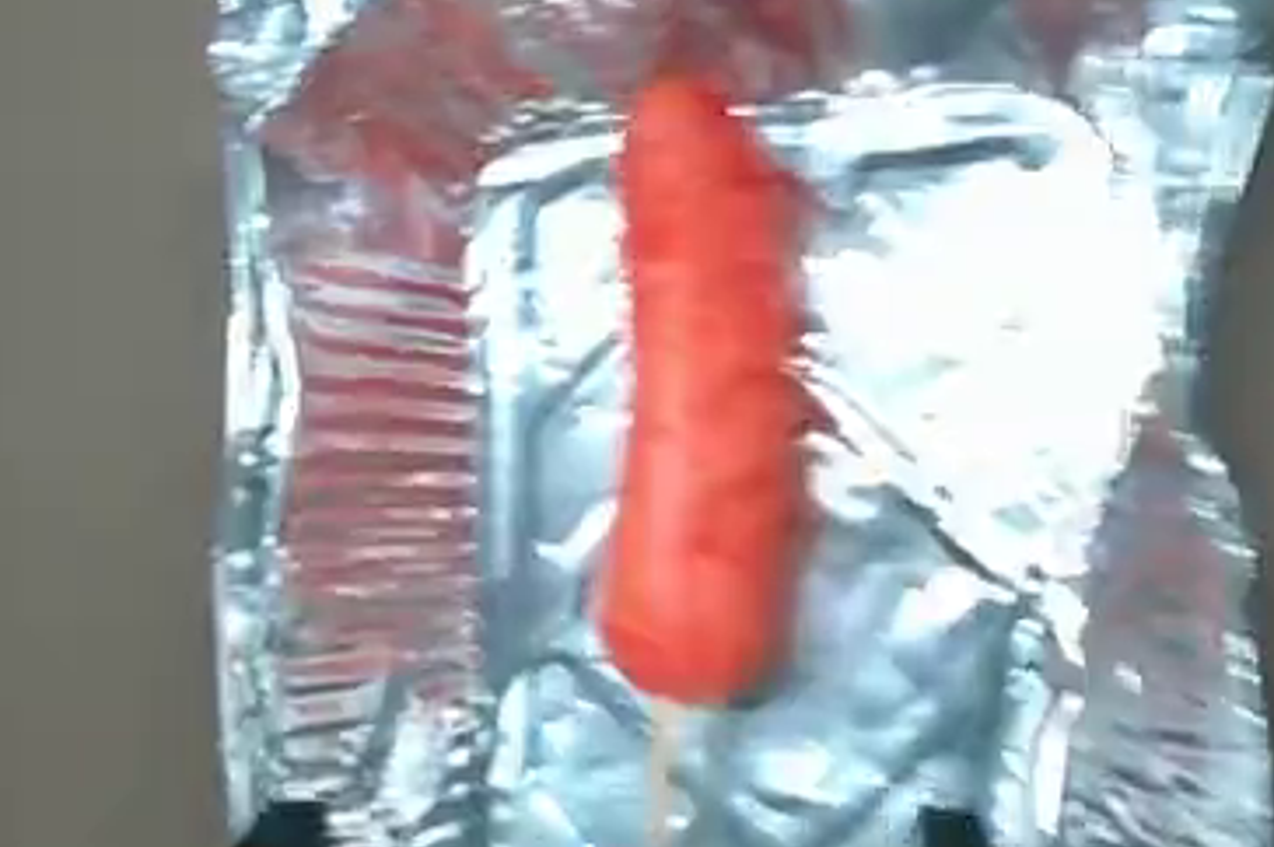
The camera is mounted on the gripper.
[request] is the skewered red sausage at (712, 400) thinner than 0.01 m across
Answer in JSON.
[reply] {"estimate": false}
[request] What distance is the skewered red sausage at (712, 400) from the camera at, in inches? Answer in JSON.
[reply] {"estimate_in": 8.6}
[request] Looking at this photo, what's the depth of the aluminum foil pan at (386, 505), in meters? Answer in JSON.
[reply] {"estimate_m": 0.221}
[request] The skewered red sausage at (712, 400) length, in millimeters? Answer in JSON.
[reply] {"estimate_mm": 100}
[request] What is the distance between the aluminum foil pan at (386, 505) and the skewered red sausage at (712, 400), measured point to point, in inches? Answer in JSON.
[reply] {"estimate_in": 2.2}
